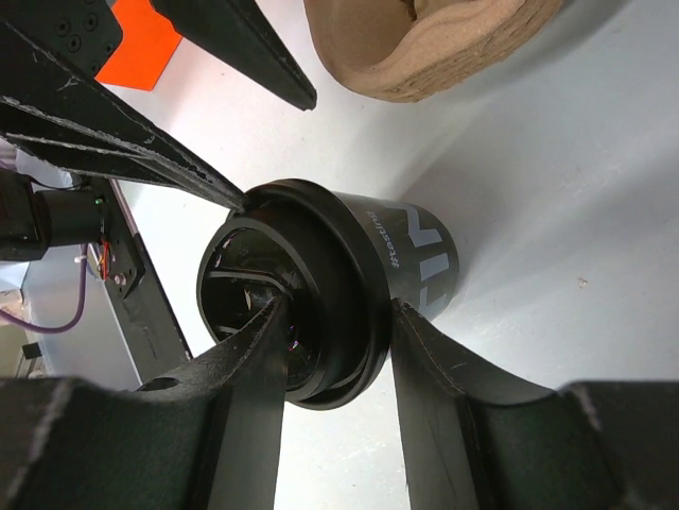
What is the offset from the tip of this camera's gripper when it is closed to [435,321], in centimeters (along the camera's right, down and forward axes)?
(5.1, 1.8, 7.9)

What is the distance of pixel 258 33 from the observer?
0.461 ft

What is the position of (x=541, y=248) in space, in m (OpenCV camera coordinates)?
(0.090, -0.004, 0.188)

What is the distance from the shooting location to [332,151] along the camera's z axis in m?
0.259

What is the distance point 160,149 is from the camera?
127 millimetres

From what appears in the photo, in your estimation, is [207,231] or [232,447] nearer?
[232,447]

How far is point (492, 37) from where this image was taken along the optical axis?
0.134 metres

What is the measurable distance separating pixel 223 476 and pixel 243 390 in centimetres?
1.4

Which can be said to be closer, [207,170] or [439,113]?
[207,170]

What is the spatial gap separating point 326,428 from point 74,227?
0.352 meters

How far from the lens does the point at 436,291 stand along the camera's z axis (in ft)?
0.624

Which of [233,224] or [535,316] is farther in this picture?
[535,316]

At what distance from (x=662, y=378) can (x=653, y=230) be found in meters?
0.060

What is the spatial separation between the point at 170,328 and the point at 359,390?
34.0 centimetres

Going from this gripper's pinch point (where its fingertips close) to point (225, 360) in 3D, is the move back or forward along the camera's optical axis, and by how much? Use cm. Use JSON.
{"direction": "back", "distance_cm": 6.1}

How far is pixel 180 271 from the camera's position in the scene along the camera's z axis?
40.2 centimetres

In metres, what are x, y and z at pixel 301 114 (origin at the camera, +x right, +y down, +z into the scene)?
(-0.028, -0.094, 0.272)

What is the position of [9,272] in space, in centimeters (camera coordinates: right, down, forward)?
(-61.4, 2.8, 75.1)

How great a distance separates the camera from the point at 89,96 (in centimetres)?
11.2

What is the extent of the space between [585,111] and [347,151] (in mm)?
128

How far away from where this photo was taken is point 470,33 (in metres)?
0.133

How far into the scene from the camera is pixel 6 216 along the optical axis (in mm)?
386

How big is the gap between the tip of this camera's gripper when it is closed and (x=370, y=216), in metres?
0.034

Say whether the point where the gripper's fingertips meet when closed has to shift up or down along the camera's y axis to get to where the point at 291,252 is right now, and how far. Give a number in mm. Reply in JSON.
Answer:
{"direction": "up", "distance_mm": 18}

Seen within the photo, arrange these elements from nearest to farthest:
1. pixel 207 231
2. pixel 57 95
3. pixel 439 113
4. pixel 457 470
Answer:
pixel 457 470, pixel 57 95, pixel 439 113, pixel 207 231

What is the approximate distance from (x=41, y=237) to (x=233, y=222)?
38.2 centimetres

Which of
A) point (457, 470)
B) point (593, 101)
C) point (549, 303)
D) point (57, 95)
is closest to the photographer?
point (457, 470)
